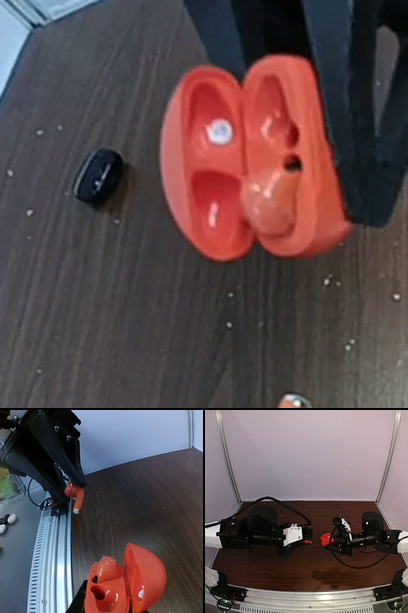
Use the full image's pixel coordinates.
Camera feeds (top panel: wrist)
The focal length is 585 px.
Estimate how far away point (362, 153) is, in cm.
13.6
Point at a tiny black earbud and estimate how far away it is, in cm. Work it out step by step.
Pixel: (100, 177)
Endpoints: (86, 203), (112, 150)
Span in the image = sqrt((112 - 86)**2 + (203 - 150)**2) = 59 px
Real span ~ 5.4 cm
Depth = focal length * real span / span in the image = 585 * 5.4 / 59 = 53.5 cm
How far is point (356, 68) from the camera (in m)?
0.132
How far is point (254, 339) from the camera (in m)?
0.385
